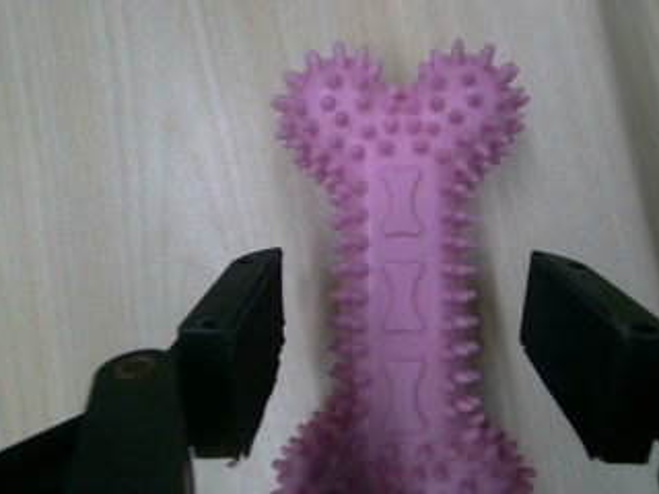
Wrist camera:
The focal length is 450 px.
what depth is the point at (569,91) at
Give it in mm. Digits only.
121
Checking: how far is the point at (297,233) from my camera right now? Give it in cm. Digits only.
12.8
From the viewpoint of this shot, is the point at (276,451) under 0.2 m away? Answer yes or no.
yes
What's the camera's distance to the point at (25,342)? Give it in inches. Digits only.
5.3
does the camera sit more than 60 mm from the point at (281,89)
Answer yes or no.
yes
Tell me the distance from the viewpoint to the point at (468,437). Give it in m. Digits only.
0.093
